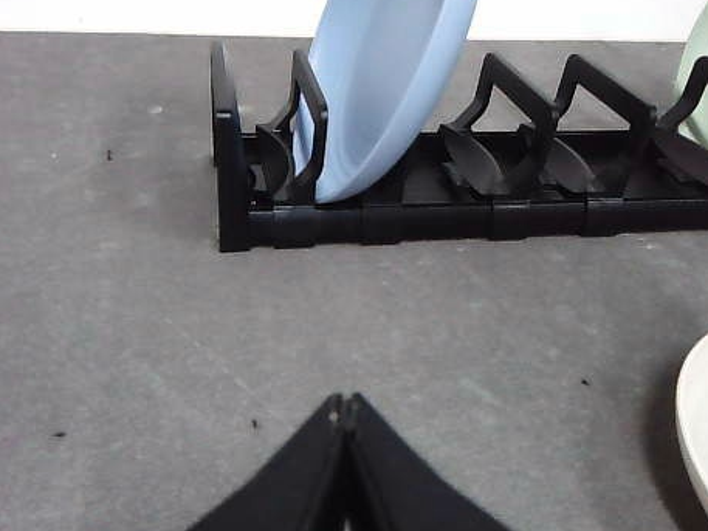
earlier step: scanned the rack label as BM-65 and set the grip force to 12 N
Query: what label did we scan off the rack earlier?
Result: the rack label was scanned as BM-65.
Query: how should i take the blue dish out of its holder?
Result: grip it by the rim and lift it straight up so it clears the black dividers.
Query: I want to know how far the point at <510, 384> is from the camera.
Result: 0.307 m
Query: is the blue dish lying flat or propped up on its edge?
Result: propped up on its edge
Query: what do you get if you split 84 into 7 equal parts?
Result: each part is 12.
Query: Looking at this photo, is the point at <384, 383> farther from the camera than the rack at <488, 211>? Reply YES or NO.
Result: NO
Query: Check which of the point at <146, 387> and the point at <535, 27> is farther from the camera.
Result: The point at <535, 27>
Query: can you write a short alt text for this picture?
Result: a light blue dish stands in a black rack on a grey surface, with the gripper's dark tips at the bottom.
